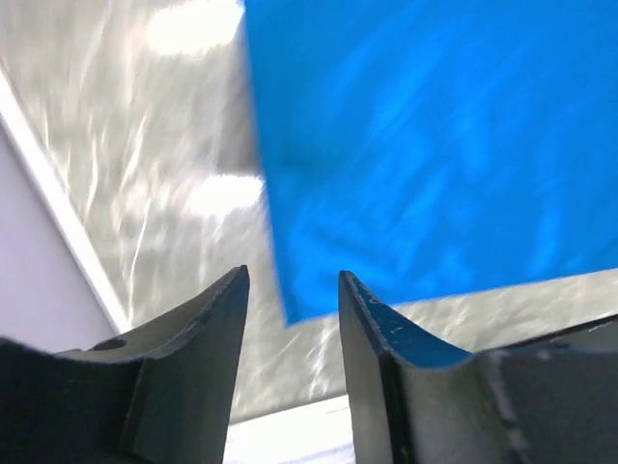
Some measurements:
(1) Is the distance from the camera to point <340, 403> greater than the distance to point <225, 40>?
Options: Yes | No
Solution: Yes
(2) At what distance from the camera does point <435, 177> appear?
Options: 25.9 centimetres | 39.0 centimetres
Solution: 25.9 centimetres
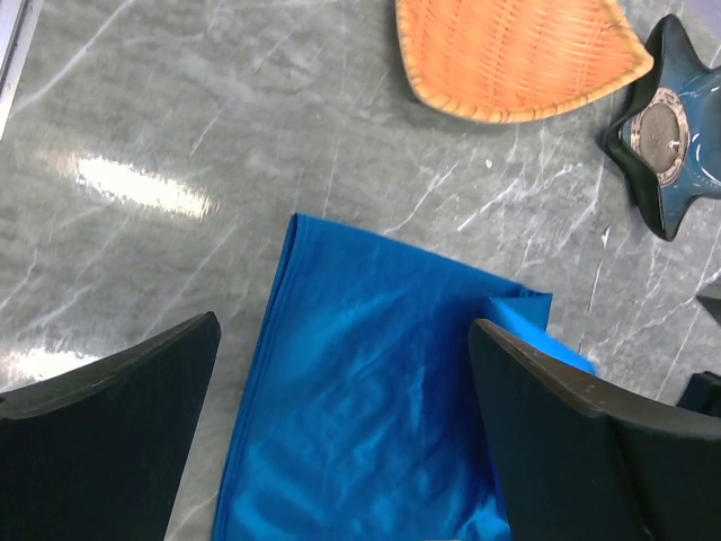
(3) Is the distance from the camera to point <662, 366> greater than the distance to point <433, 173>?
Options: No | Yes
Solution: Yes
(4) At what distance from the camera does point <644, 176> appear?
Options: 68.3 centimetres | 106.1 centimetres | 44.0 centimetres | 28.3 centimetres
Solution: 44.0 centimetres
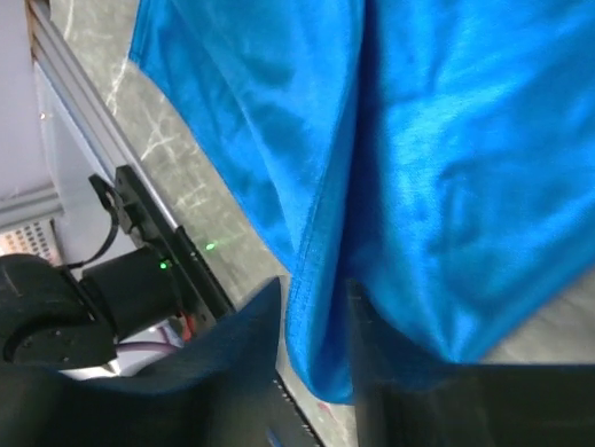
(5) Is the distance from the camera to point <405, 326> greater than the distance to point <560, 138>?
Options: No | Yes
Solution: Yes
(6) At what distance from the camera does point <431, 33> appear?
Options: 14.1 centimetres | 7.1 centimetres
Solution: 14.1 centimetres
